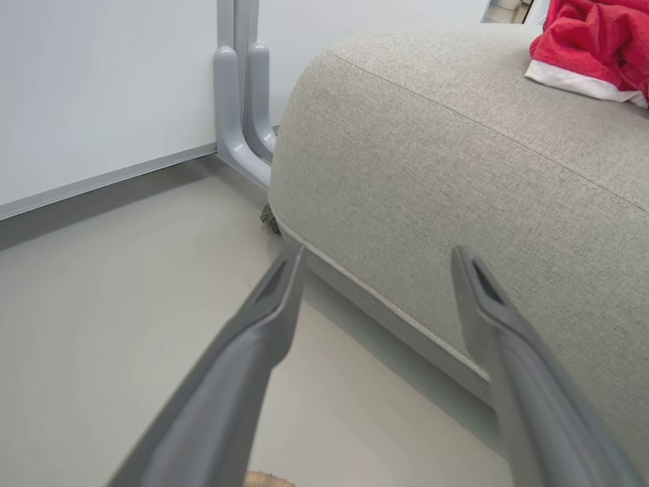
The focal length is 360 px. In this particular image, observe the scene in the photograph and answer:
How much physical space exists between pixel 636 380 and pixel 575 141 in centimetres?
19.9

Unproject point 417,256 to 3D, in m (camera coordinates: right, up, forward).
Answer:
(0.091, -0.012, 0.343)

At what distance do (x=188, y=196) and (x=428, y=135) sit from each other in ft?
1.590

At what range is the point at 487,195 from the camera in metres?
0.284

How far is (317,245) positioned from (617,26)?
0.366 m

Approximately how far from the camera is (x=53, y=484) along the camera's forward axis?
342 millimetres

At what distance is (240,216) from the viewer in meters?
0.648

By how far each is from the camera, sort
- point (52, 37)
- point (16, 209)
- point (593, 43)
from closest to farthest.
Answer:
point (593, 43)
point (52, 37)
point (16, 209)

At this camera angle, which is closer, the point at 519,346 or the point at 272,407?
the point at 519,346

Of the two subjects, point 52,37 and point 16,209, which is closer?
point 52,37

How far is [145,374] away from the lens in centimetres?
42.7

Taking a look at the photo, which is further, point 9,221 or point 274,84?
point 274,84

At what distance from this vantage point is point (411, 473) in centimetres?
38.7

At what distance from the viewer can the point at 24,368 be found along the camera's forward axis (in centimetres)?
41.2

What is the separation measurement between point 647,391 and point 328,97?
38.0 cm

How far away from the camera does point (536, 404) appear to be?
0.062 m

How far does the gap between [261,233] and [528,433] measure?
581 millimetres

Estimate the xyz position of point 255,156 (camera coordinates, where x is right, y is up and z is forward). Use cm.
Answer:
(-11.8, 15.3, 64.7)

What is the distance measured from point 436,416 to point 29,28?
628 millimetres

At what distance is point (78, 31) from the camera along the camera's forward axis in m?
0.421

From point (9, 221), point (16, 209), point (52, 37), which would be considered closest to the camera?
point (52, 37)

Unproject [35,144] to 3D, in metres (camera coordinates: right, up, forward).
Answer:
(-0.343, 0.118, 0.457)

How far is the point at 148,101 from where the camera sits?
528 mm
